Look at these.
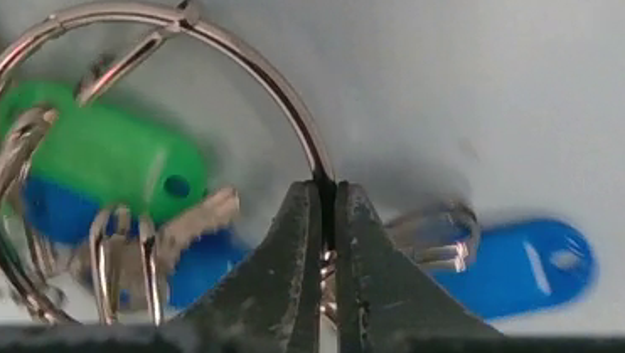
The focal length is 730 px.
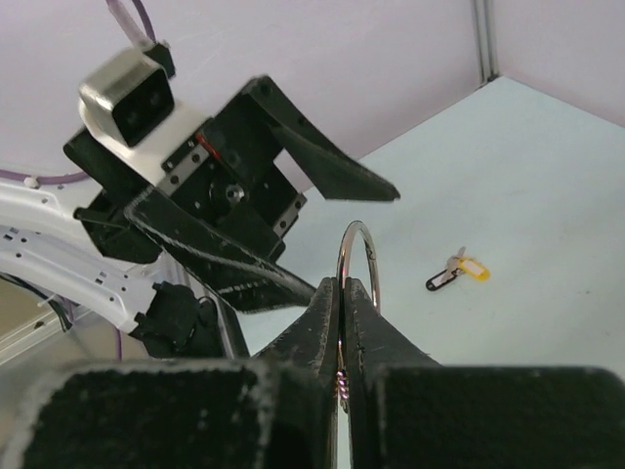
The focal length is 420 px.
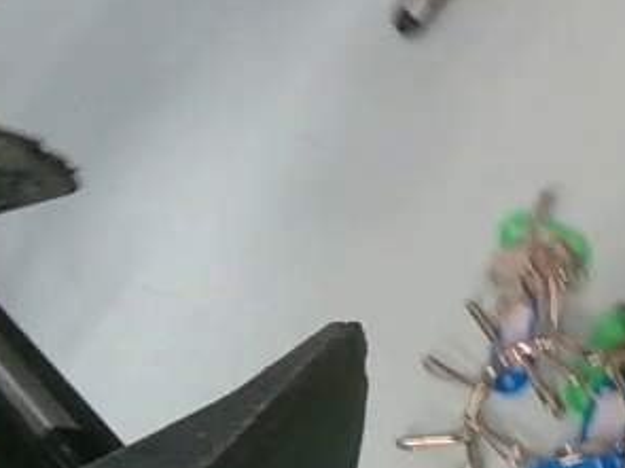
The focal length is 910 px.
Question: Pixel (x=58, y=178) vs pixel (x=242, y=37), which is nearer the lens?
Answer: Pixel (x=58, y=178).

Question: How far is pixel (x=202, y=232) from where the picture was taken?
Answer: About 54.9 centimetres.

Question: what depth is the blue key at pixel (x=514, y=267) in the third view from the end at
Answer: About 15.7 centimetres.

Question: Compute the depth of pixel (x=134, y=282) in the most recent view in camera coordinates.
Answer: About 57.0 centimetres.

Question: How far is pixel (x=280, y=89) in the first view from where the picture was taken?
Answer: About 15.0 centimetres.

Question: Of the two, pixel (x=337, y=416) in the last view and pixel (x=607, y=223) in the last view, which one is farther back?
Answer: Pixel (x=607, y=223) in the last view.

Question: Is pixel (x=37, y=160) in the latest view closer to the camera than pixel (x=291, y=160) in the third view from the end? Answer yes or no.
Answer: No.

